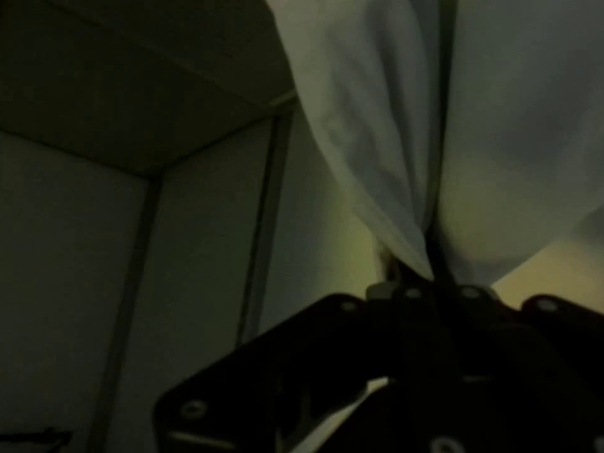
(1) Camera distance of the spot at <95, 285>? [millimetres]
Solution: 1236
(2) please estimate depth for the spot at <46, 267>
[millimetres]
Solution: 1170
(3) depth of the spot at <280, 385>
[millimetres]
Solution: 96
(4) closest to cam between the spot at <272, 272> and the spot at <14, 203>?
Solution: spot at <272, 272>
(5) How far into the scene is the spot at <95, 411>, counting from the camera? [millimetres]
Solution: 1194
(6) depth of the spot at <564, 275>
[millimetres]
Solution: 428
